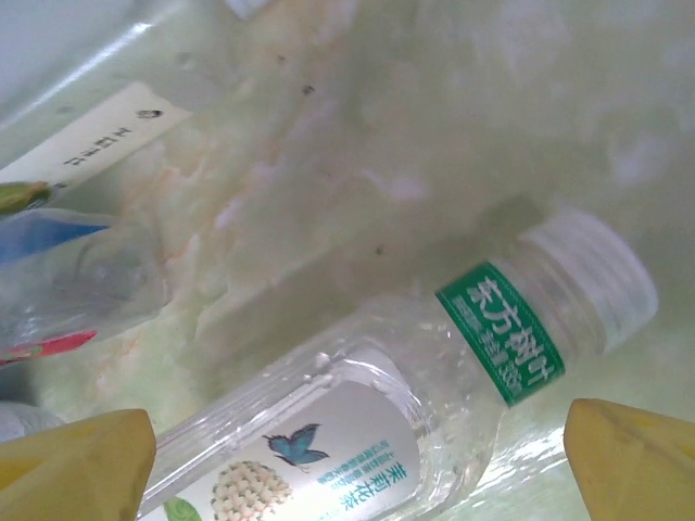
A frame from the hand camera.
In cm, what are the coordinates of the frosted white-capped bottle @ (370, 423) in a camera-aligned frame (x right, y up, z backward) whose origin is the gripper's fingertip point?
(0.3, -0.4, -1.1)
